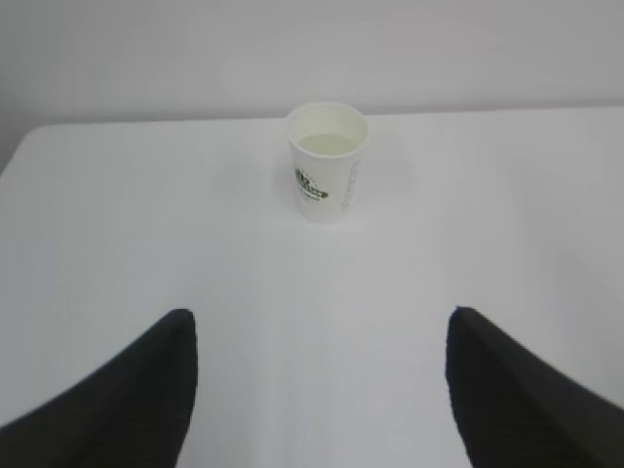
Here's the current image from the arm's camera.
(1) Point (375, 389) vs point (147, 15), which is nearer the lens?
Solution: point (375, 389)
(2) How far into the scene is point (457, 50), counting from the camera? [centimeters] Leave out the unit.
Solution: 62.3
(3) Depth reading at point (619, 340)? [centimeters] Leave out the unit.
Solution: 43.4
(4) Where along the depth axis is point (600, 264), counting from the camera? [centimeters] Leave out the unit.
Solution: 49.0
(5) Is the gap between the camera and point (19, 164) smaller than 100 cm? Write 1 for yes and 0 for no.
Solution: 1
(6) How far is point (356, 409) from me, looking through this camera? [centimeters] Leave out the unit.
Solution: 39.9
